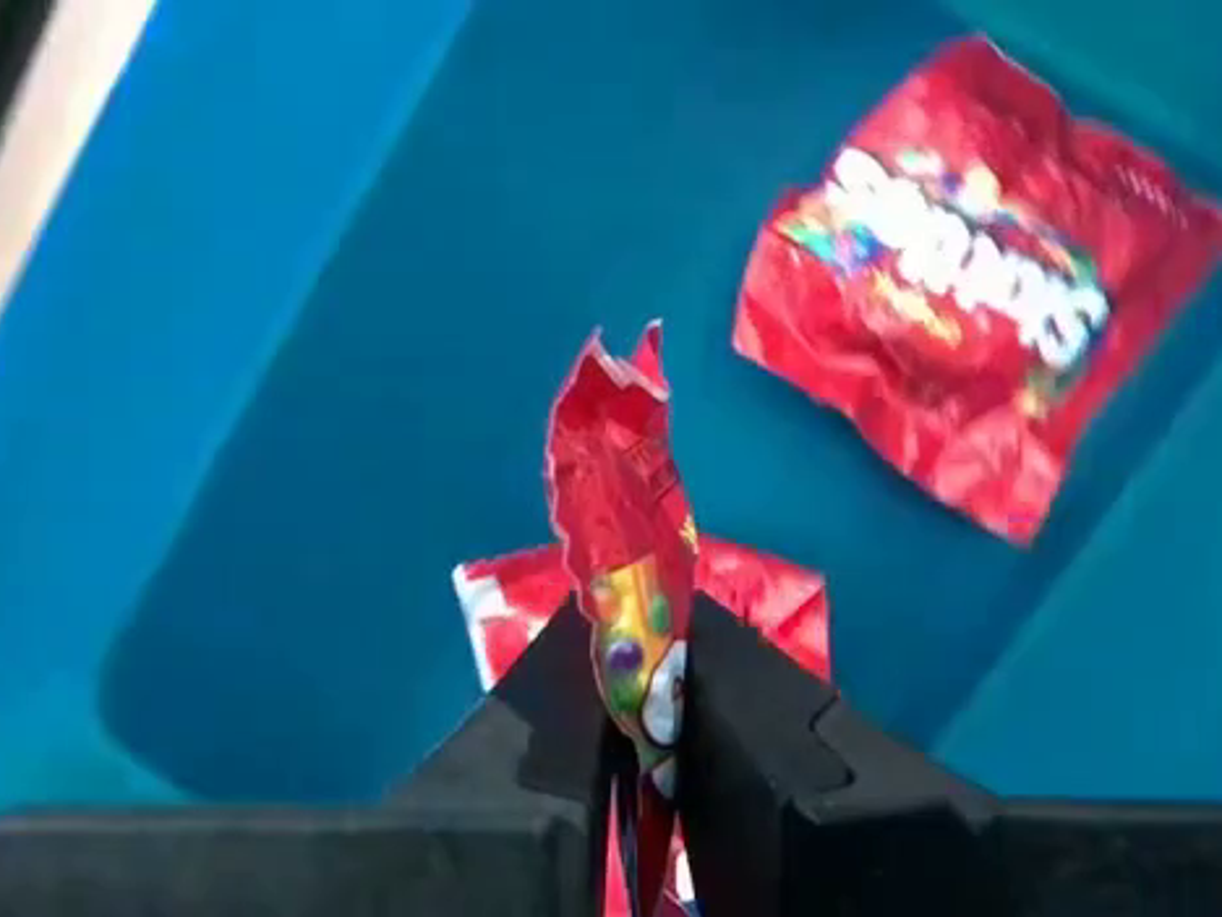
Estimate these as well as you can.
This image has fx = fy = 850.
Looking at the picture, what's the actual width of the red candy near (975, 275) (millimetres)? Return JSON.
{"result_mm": 70}
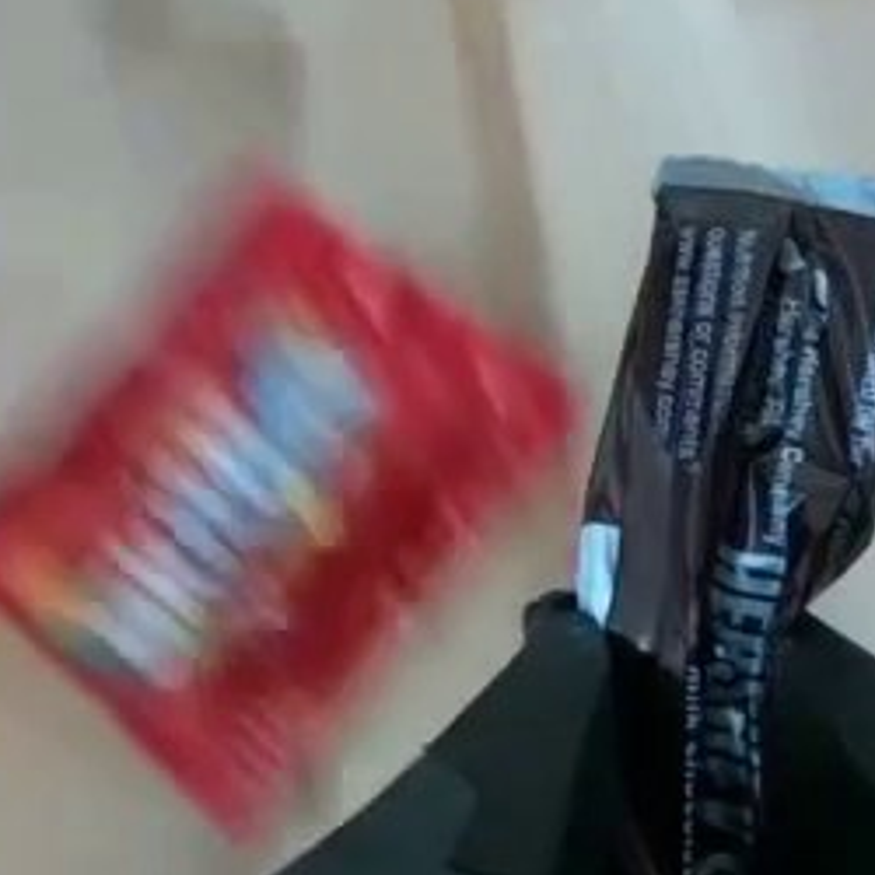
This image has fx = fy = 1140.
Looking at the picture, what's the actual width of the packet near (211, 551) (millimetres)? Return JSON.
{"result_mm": 81}
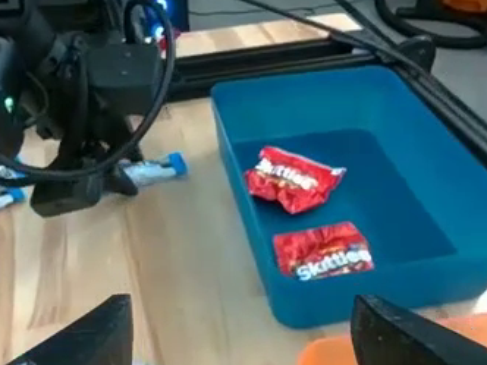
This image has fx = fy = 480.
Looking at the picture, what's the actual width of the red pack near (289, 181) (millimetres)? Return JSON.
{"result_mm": 75}
